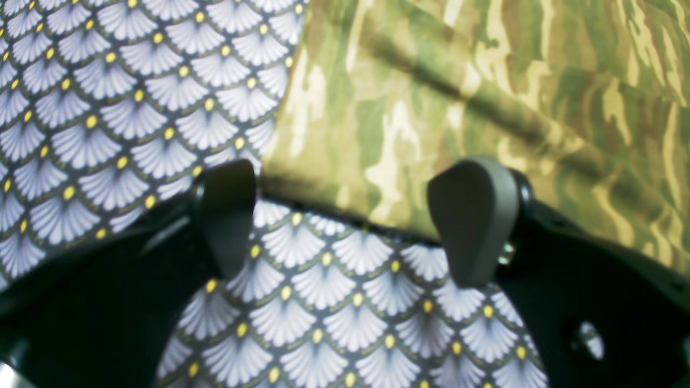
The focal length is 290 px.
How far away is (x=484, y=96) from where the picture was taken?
0.187 m

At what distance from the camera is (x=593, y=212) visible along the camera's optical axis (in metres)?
0.187

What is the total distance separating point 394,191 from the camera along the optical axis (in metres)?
0.171

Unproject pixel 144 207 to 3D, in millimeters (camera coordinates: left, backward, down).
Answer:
(112, -159, 5)

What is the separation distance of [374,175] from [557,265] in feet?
0.374

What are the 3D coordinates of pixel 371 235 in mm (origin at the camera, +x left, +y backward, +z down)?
(-12, -172, 22)

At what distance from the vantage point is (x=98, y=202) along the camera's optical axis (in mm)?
156

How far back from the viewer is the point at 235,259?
9.1 cm

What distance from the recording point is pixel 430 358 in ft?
0.521

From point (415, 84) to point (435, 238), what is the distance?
0.100 meters

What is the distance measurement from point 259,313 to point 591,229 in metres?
0.208

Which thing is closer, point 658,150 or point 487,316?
point 487,316

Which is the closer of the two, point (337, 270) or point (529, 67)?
point (337, 270)

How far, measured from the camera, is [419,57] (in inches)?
7.39

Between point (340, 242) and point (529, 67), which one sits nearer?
point (340, 242)

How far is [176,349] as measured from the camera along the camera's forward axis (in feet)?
0.475

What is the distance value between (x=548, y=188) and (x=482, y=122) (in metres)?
0.060

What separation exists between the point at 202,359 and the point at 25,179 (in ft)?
0.444

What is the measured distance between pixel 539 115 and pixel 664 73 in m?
0.133

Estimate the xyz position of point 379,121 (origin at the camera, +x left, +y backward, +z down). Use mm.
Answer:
(-18, -181, -47)

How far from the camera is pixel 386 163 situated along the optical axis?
0.573 feet

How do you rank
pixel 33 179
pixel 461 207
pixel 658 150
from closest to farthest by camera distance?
pixel 461 207, pixel 33 179, pixel 658 150

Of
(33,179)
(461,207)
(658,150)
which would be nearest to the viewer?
(461,207)
